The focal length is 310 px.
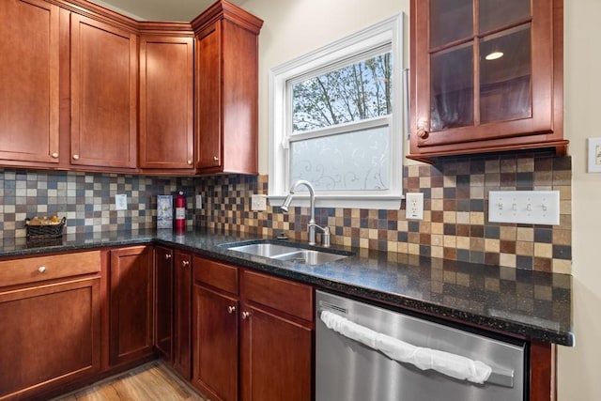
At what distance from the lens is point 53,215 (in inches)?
87.2

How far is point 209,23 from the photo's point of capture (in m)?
2.15

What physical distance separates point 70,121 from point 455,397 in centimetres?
245

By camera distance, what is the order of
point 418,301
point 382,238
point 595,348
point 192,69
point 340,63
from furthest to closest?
point 192,69
point 340,63
point 382,238
point 595,348
point 418,301

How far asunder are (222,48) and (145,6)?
3.29 feet

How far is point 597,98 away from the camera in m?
1.06

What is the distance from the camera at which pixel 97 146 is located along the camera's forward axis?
213 cm

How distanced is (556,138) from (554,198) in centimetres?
33

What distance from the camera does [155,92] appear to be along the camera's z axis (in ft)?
7.60

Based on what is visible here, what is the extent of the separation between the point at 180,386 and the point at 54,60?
7.09 ft

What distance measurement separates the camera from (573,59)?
3.60 ft

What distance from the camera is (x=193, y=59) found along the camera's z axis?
2328 mm

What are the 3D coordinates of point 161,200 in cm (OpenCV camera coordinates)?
(-119, 0, 268)

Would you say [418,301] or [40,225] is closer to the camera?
[418,301]

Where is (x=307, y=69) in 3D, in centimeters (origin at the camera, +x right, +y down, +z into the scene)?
(5, -85, 203)

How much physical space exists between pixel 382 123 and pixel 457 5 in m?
0.69

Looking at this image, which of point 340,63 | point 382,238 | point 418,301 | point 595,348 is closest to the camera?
point 418,301

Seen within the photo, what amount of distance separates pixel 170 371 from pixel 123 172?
1.42m

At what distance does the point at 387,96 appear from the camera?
1743 mm

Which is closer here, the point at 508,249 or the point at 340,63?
the point at 508,249

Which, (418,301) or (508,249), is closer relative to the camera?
(418,301)

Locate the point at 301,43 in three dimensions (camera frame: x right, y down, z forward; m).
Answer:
(0.01, -1.01, 2.02)

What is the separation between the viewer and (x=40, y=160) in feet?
6.24
